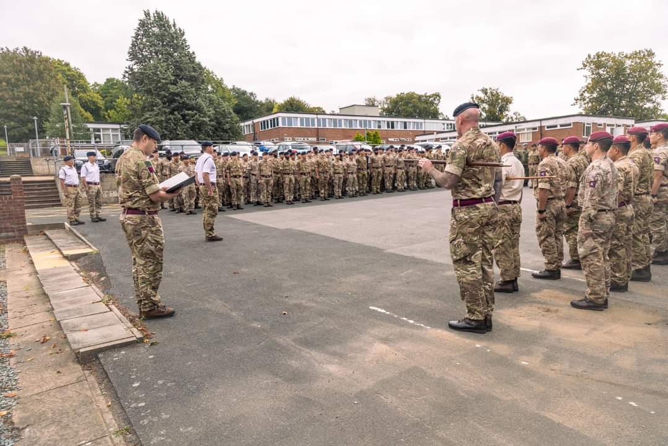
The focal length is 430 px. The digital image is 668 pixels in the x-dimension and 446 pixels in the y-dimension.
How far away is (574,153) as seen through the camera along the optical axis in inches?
252

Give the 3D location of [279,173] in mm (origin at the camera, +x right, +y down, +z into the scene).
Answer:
(-2285, -2090, 18234)

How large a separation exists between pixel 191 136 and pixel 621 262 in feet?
112

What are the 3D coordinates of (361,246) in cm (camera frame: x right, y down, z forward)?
(55, 48, 877)

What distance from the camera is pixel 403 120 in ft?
220

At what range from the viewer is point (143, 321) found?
512cm

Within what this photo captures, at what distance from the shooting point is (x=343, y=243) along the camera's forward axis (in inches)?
362

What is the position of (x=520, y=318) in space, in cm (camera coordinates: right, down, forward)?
(208, 106, 483)

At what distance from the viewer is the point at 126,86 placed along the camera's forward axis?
48.8 m

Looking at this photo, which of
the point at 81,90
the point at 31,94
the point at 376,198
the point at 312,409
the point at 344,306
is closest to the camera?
the point at 312,409

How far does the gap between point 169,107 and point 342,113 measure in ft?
115

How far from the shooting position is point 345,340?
14.3ft

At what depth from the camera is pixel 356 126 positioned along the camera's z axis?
6212 cm

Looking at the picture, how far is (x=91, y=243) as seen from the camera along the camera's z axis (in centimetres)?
992

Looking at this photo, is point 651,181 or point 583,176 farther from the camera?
point 651,181

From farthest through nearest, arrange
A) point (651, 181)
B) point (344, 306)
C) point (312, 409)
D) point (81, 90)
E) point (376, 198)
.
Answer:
1. point (81, 90)
2. point (376, 198)
3. point (651, 181)
4. point (344, 306)
5. point (312, 409)

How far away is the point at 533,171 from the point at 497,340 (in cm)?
1543

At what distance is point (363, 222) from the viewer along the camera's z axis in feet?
39.1

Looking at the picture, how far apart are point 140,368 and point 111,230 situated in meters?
9.30

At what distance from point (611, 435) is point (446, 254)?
5.26 m

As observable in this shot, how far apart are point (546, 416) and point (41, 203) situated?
22.6 metres

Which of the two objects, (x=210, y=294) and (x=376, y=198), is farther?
(x=376, y=198)

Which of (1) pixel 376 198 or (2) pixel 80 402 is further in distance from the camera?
(1) pixel 376 198
